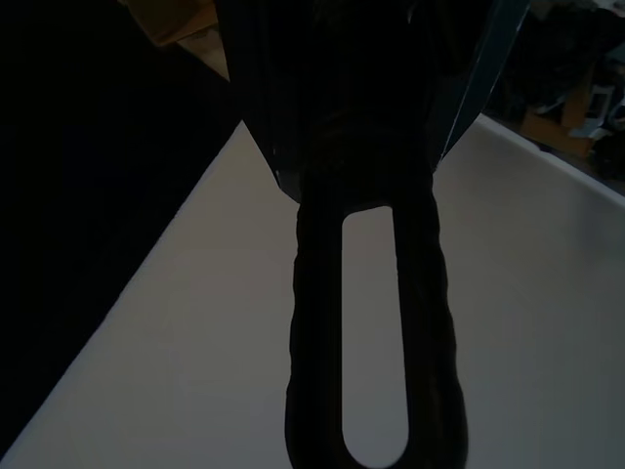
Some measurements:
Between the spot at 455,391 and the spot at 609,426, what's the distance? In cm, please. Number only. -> 39.1
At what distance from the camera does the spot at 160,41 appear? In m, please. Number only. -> 0.447
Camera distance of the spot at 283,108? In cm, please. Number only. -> 6.6
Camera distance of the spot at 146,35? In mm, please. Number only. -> 472
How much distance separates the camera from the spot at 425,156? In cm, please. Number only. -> 6.5
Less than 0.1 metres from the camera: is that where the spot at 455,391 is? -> Yes.
